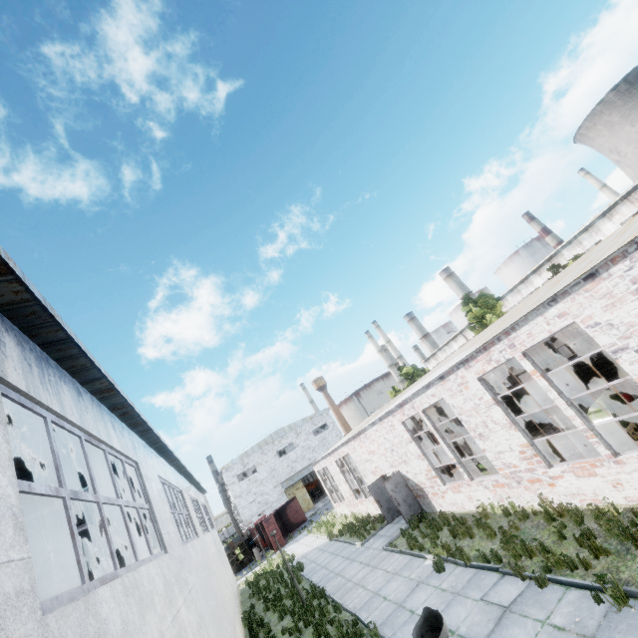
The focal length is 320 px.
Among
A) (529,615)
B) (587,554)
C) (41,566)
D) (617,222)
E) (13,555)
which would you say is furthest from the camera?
(617,222)

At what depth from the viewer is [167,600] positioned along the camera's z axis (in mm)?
5512

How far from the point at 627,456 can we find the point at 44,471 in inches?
562

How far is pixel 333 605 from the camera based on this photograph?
39.0ft

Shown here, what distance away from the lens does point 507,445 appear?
34.2 ft

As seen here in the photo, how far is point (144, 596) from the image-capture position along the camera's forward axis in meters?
4.48

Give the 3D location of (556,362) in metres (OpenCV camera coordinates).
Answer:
(15.17, 2.77, 20.36)

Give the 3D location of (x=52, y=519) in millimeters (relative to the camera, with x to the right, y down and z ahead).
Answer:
(-10684, 8048, 12781)

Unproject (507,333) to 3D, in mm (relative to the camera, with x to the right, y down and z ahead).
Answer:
(5367, 411, 9062)

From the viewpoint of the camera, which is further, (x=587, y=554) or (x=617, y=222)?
(x=617, y=222)

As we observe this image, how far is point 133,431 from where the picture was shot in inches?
337

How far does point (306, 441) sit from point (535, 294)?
146 feet

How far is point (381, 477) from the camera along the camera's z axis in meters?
18.9

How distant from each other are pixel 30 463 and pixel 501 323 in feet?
46.6

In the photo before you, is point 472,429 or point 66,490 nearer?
point 66,490

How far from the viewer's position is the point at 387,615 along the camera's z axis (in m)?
9.84

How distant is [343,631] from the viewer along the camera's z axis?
32.8 feet

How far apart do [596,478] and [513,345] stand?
12.9 ft

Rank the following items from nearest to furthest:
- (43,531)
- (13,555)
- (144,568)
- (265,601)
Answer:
1. (13,555)
2. (144,568)
3. (43,531)
4. (265,601)

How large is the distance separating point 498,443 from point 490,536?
2.89 meters

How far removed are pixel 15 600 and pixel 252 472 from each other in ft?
251

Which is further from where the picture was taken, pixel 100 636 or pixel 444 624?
pixel 100 636

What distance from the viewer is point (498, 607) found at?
730 cm
